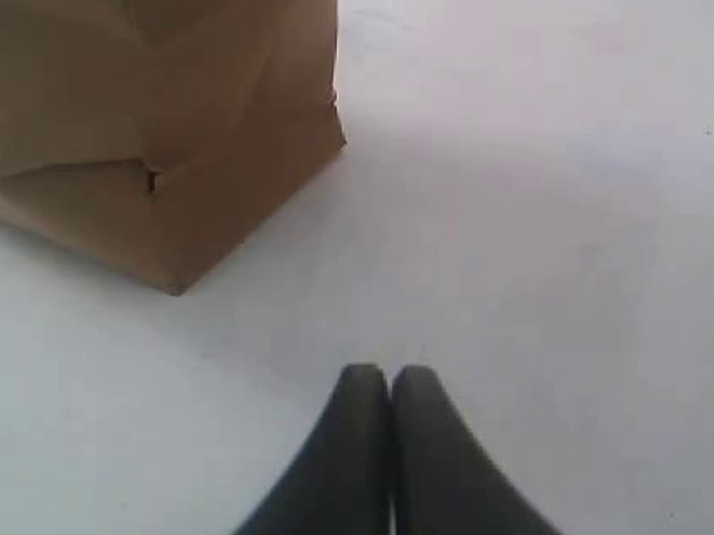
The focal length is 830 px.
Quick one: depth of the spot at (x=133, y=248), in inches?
Around 13.2 in
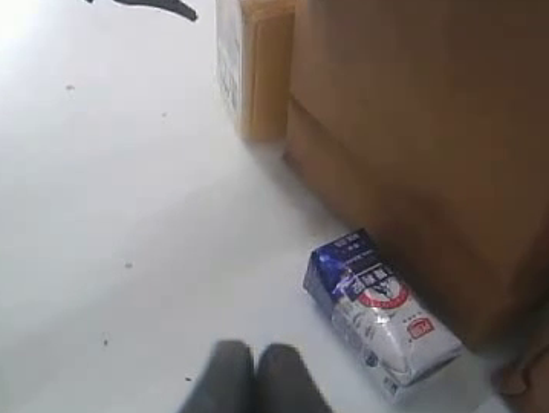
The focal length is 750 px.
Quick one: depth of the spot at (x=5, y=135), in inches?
Around 24.1 in
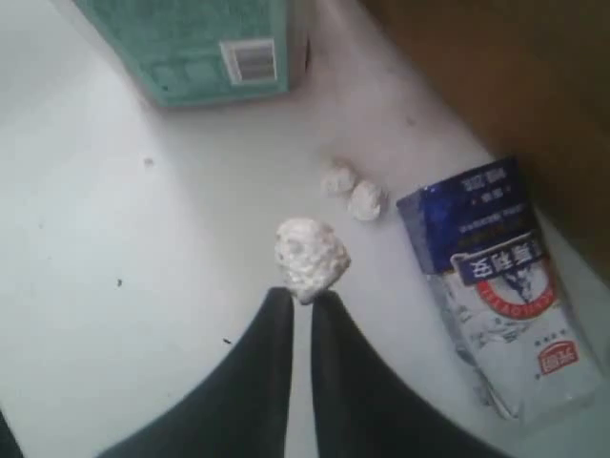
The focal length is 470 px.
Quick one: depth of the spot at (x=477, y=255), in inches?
Around 7.8 in
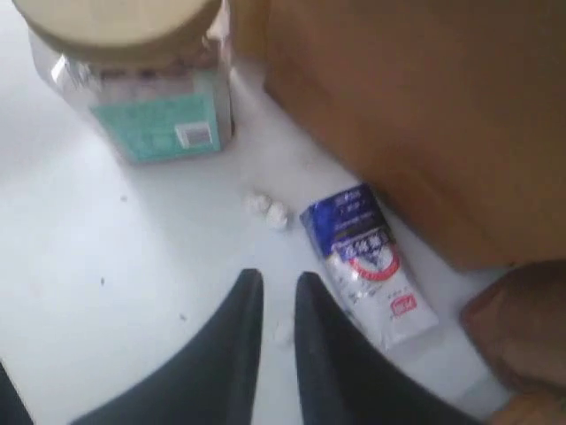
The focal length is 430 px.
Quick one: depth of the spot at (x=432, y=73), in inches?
Around 7.2 in
